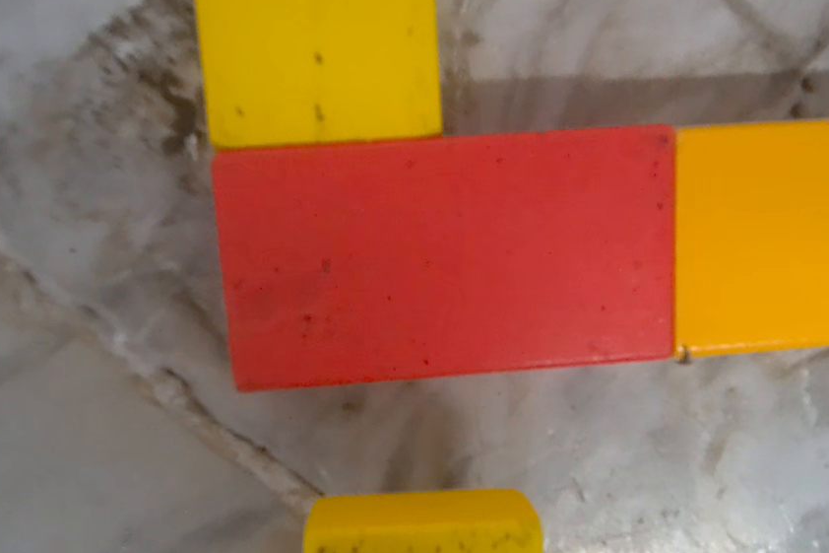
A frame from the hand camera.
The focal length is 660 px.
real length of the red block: 6 cm
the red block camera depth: 9 cm
